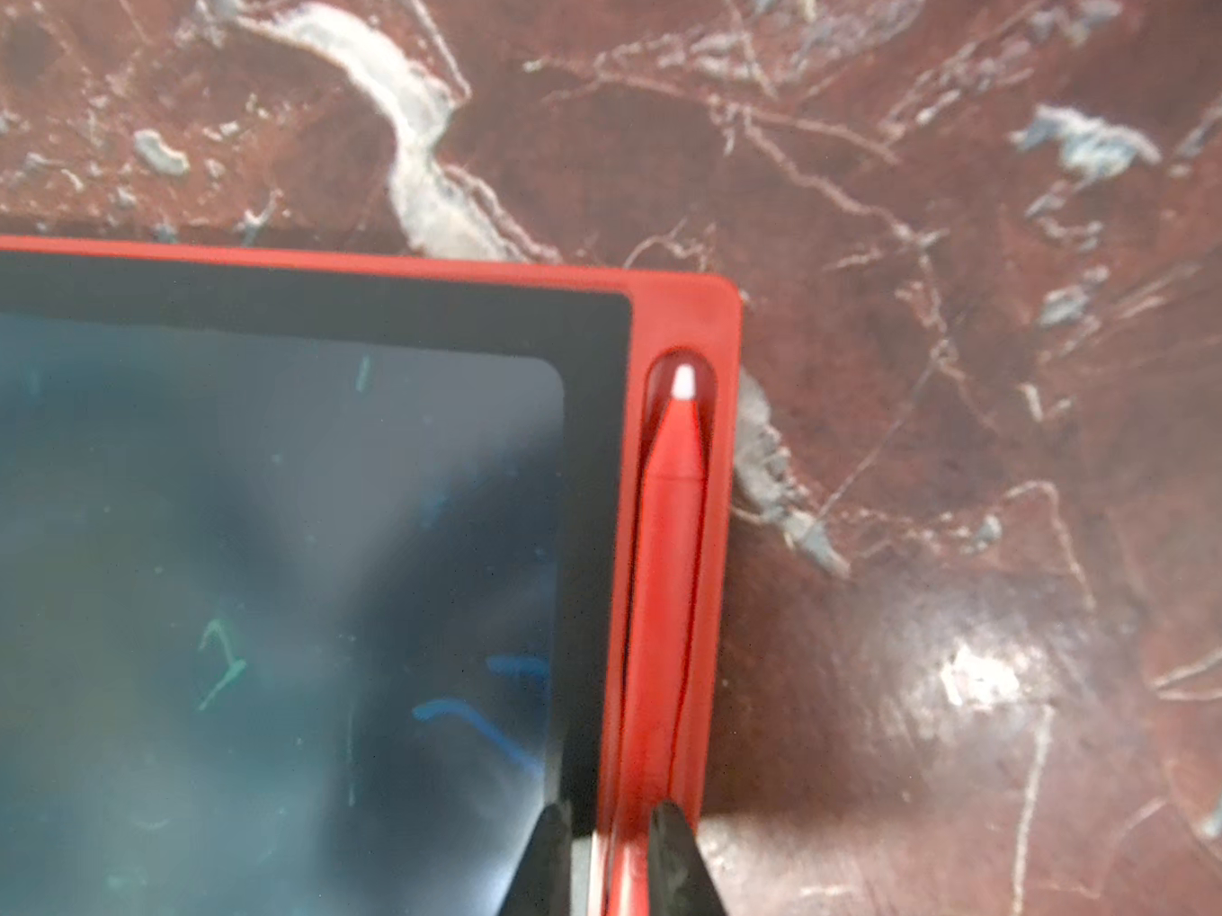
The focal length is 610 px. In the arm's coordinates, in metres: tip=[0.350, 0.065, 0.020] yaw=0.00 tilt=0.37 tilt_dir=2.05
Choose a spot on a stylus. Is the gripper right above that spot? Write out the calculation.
Stylus: pixel (671, 492)
Spot straight below the gripper: (612, 823)
Gap right in the image ≈ 0.009 m
Gap up in the image ≈ 0.050 m
Image right, in the arm's axes = (cos(yaw), sin(yaw)) = (cos(0.00), sin(0.00)) = (1.000, 0.000)
Image up, in the arm's axes = (-sin(yaw), cos(yaw)) = (0.000, 1.000)
Move = gap right * image right + gap up * image up = 0.009 * (1.000, 0.000) + 0.050 * (0.000, 1.000) = (0.009, 0.050) m
New position = tip + move = (0.350, 0.065) + (0.009, 0.050) = (0.359, 0.115) m
Distance to move = sqrt(0.009^2 + 0.050^2) = 0.051 m
Lined up (within 0.02 m)? 0.051 >= 0.02, so no
